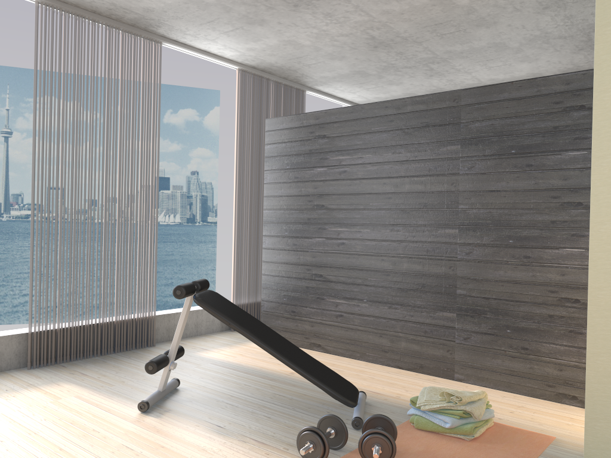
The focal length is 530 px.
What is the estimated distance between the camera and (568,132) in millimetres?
3413

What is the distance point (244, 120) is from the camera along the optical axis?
5.54 meters

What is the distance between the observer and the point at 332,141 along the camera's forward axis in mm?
4623

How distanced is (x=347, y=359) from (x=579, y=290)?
1.90 metres

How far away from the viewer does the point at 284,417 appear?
3.07 m

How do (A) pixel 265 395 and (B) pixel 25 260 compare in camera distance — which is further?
(B) pixel 25 260

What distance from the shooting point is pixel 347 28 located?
4400 mm

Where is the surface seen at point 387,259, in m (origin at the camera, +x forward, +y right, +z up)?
(4.25, 0.66, -0.24)

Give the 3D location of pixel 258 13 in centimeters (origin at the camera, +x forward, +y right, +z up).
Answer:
(413, -37, 169)

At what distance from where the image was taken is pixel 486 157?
3.75m

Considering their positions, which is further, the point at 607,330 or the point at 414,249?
the point at 414,249

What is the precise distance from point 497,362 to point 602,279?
54.0 inches

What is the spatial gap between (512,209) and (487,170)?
0.33 meters

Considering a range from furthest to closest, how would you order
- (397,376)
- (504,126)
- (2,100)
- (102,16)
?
(2,100) → (102,16) → (397,376) → (504,126)

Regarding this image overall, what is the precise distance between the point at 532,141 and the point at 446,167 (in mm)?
631

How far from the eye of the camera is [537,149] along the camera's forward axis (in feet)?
11.6

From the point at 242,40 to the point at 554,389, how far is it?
3.74 metres

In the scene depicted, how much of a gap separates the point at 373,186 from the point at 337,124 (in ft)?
2.21

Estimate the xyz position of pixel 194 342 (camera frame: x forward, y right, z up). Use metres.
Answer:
(4.96, -1.04, -1.06)

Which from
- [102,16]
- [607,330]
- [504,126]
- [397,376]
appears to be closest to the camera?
[607,330]

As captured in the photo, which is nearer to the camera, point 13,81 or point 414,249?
point 414,249

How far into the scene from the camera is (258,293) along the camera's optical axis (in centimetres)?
578

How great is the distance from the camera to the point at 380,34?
4.53 meters
